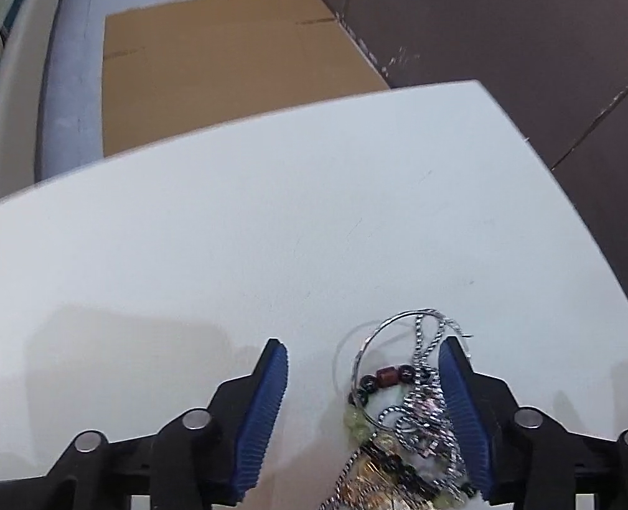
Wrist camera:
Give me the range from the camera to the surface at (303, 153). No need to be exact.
~19 cm
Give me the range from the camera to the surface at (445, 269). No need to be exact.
~18 cm
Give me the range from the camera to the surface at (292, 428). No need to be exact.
~14 cm
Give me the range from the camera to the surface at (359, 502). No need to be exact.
~13 cm
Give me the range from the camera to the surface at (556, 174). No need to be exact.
~55 cm
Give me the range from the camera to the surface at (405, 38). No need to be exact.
~78 cm
